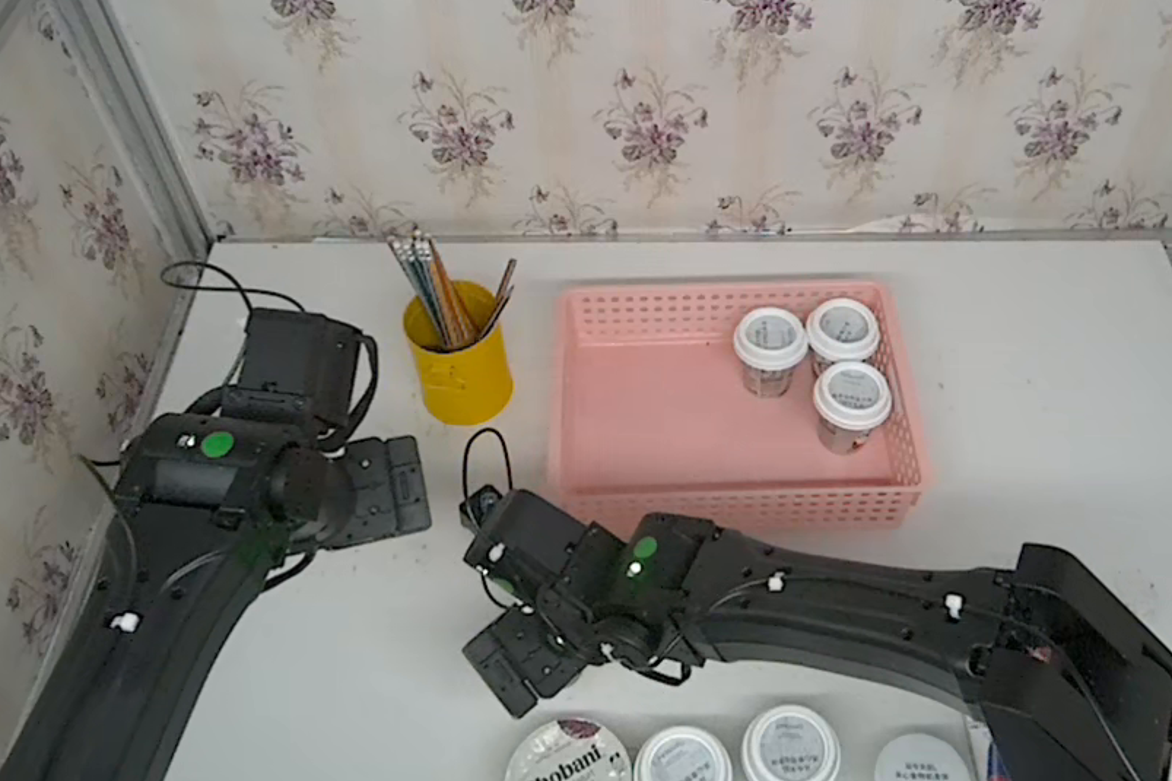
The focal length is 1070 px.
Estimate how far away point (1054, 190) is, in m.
1.240
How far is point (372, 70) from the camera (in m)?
1.104
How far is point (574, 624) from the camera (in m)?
0.685
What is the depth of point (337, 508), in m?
0.642
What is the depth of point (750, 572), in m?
0.587
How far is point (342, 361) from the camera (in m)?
0.620
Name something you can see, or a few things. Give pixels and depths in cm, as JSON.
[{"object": "yellow metal pencil cup", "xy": [470, 380], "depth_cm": 100.2}, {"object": "pink plastic basket", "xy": [653, 413], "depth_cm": 110.3}]
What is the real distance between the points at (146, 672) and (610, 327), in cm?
69.9
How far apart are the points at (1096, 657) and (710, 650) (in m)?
0.203
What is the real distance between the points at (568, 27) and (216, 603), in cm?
73.1
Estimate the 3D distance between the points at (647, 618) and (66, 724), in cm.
28.5
